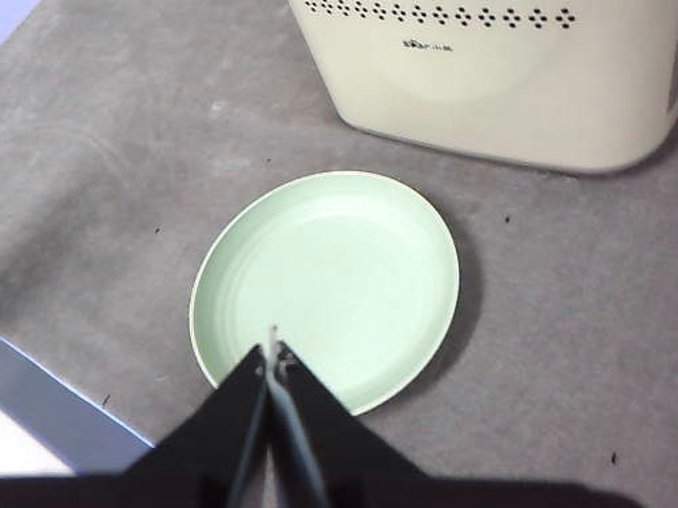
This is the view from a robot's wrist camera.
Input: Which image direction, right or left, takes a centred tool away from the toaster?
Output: left
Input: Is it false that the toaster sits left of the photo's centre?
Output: yes
